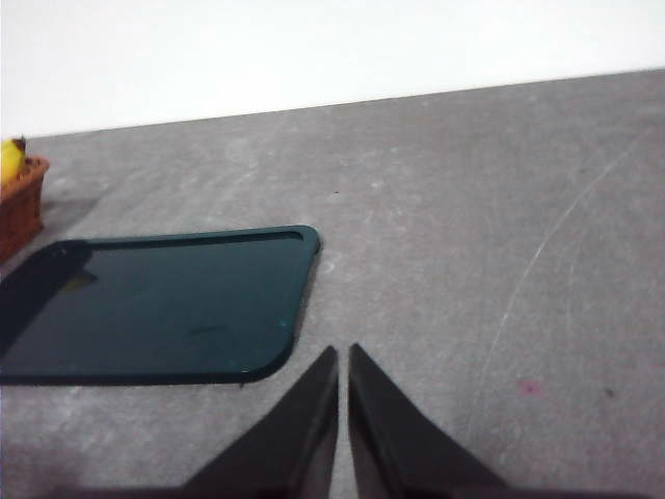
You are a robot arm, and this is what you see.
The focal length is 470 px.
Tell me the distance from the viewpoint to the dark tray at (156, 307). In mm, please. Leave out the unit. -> 346
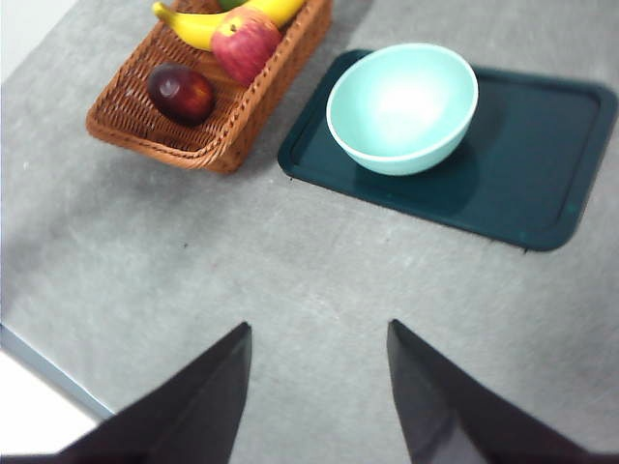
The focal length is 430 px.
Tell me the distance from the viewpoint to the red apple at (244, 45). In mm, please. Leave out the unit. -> 429
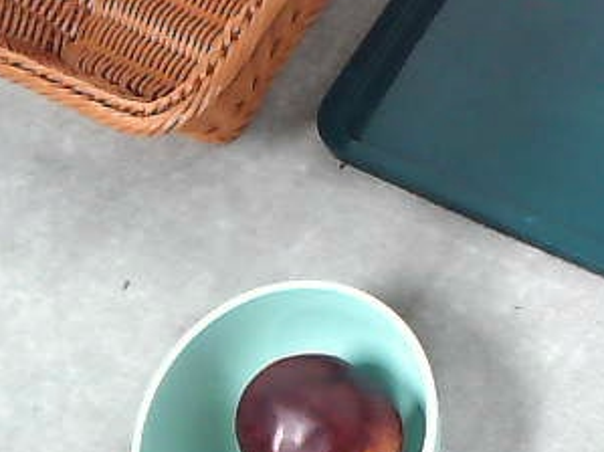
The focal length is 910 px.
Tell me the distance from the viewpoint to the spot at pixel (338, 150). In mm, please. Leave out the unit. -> 448
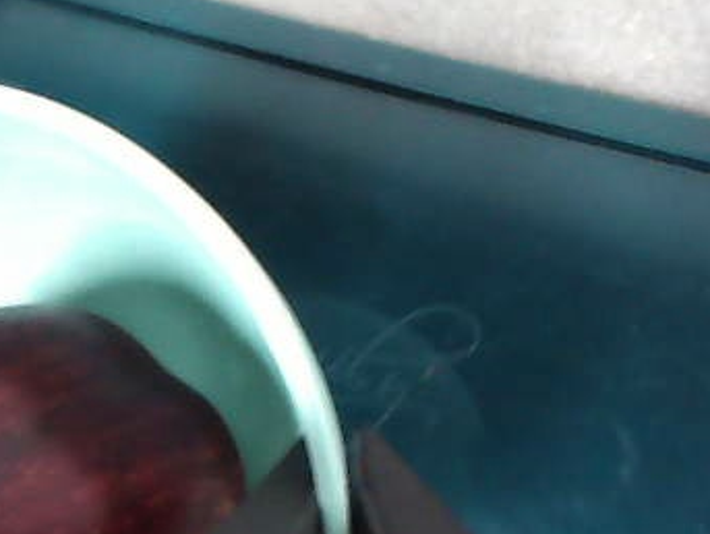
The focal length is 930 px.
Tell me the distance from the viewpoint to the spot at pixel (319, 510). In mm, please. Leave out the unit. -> 102
